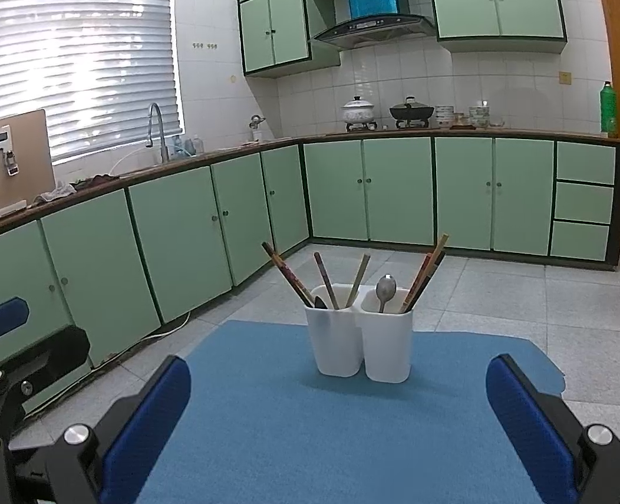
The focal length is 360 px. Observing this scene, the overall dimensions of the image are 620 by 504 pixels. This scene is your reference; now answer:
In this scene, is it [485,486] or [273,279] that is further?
[273,279]

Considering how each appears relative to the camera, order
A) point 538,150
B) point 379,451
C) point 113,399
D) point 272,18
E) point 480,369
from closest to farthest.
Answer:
point 379,451, point 480,369, point 113,399, point 538,150, point 272,18

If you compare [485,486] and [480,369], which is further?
[480,369]

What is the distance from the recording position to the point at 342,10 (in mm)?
2406

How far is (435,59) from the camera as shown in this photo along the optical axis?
222.0 centimetres

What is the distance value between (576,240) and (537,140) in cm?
62.2

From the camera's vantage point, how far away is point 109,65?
1.709 m

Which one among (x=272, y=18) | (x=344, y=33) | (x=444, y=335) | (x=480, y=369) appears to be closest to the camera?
(x=480, y=369)

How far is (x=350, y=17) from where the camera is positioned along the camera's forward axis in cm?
240.4

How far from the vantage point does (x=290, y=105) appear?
2.987 m

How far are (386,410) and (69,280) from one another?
134.0cm

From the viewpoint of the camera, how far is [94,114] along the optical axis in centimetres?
170.2

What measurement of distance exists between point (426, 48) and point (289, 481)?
2.690 metres

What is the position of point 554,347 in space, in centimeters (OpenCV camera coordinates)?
(96.1, 37.9, 115.8)

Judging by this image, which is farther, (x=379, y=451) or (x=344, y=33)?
(x=344, y=33)

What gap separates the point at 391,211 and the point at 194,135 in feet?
4.717

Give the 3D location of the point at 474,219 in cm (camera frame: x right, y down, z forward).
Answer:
(97.7, -19.9, 200.1)

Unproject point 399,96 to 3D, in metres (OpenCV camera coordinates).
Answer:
(0.650, -1.170, 2.472)

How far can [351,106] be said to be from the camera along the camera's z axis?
2.365 m

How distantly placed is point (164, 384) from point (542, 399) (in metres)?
0.112

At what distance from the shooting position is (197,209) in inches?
68.83

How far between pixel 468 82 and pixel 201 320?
7.517ft

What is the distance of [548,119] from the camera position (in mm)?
1937
